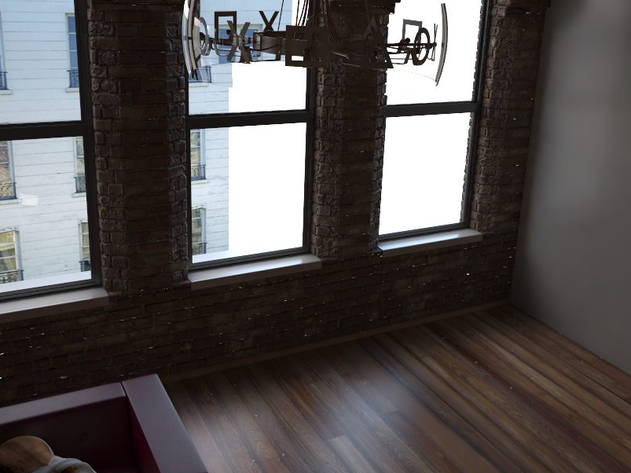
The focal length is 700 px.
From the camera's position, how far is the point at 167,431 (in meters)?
3.27

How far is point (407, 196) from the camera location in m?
5.36

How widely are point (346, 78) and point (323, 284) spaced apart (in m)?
3.38

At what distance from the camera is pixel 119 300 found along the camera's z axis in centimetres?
439

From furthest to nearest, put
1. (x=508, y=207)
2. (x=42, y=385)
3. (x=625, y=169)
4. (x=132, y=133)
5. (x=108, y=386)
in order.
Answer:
(x=508, y=207)
(x=625, y=169)
(x=42, y=385)
(x=132, y=133)
(x=108, y=386)

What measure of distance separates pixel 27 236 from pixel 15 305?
0.41m

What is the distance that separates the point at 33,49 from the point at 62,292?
4.81 feet

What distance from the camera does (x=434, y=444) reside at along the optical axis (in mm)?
4195

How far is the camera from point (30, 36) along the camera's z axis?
384 centimetres

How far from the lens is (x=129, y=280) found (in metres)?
4.39

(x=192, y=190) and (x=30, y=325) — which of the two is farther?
(x=192, y=190)

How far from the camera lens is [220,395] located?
4.60 metres

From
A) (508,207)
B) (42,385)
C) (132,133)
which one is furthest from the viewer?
(508,207)

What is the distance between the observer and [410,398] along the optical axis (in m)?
4.63

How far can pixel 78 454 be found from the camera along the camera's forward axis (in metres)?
3.45

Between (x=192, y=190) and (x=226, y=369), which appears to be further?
(x=226, y=369)

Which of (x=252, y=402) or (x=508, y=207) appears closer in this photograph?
(x=252, y=402)

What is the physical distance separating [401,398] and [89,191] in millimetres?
2378

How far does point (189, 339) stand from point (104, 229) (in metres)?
0.96

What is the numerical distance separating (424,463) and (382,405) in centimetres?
58

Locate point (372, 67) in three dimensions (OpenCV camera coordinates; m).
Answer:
(0.15, -0.44, 1.77)

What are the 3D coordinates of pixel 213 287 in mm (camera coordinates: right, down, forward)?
(-674, 337, 4670)

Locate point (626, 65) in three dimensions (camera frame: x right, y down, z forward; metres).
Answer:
(2.12, -1.16, 4.60)
